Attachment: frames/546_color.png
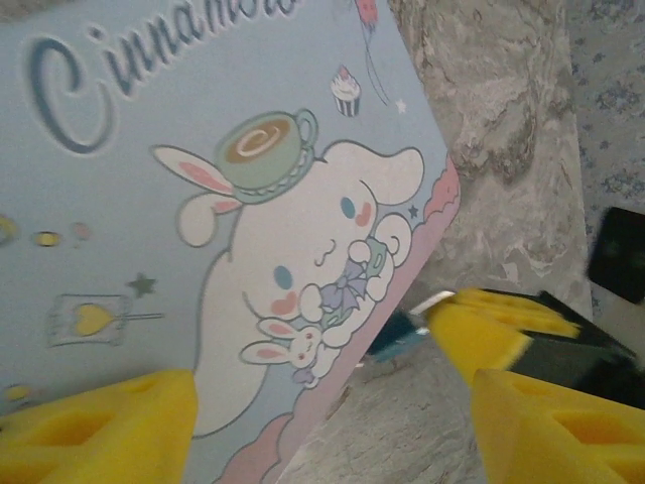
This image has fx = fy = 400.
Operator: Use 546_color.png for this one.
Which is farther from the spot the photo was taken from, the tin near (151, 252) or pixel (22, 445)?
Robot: That would be the tin near (151, 252).
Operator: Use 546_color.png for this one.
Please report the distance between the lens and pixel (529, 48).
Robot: Its depth is about 16.2 inches.
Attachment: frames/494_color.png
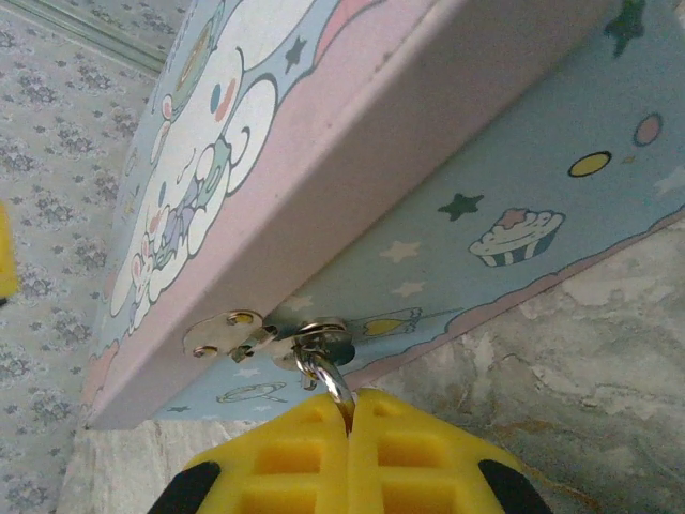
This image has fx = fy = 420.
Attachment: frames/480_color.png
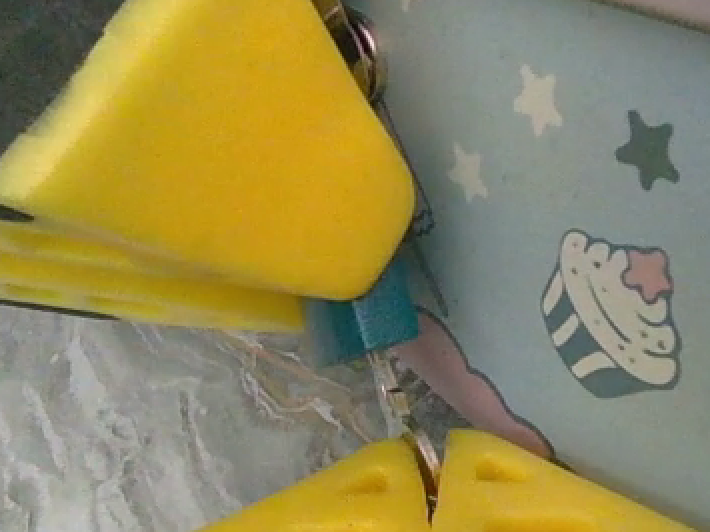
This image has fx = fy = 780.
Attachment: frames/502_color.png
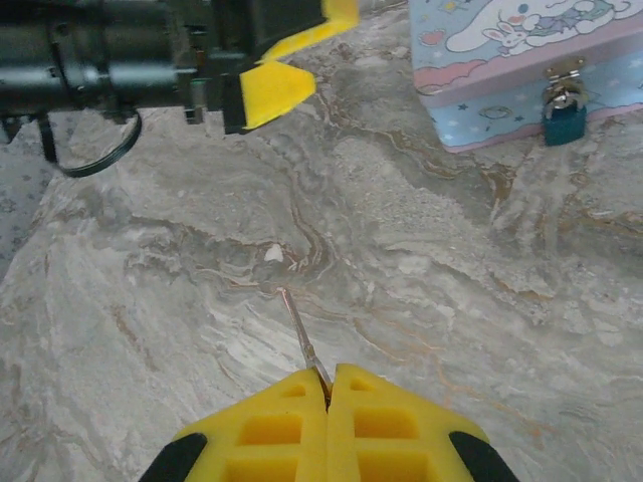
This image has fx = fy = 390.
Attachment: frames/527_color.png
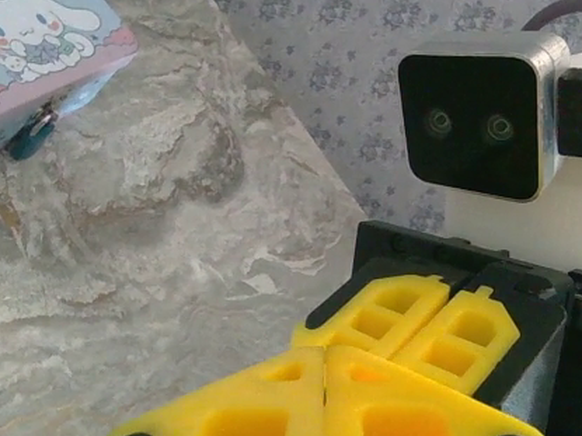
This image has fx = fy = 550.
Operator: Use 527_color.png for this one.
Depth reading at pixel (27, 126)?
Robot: The camera is 14.5 inches from pixel (27, 126).
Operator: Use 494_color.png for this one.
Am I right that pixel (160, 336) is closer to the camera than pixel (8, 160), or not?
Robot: Yes.
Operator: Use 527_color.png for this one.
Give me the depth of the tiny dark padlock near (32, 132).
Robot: Close to 14.5 inches.
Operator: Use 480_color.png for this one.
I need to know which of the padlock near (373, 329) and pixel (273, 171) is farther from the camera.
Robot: The padlock near (373, 329) is deeper.
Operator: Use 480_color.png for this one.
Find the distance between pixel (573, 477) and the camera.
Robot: The depth is 3.2 inches.
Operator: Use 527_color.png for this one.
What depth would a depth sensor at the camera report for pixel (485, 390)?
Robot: I'd say 4.4 inches.
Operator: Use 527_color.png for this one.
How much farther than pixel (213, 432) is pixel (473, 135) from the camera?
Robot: Roughly 2.9 inches.
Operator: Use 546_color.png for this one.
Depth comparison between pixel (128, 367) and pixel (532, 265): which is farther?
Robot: Pixel (532, 265), by depth.
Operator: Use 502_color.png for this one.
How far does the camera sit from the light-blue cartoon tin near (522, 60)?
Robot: About 9.1 inches.
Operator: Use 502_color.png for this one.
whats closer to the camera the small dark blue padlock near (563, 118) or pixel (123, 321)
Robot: the small dark blue padlock near (563, 118)
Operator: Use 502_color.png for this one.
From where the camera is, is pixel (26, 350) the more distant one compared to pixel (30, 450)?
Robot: Yes.
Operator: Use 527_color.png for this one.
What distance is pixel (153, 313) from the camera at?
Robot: The camera is 16.0 inches from pixel (153, 313).
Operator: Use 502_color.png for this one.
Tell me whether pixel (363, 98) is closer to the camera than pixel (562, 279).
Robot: No.
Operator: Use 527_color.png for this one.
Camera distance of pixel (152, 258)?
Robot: 16.8 inches, roughly.
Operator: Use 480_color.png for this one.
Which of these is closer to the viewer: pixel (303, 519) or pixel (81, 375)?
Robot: Pixel (303, 519) is nearer the lens.
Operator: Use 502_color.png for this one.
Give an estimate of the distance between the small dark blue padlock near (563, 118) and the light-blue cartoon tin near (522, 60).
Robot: That's roughly 2.1 inches.
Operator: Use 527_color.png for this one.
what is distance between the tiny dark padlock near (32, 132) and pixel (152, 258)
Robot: 4.9 inches
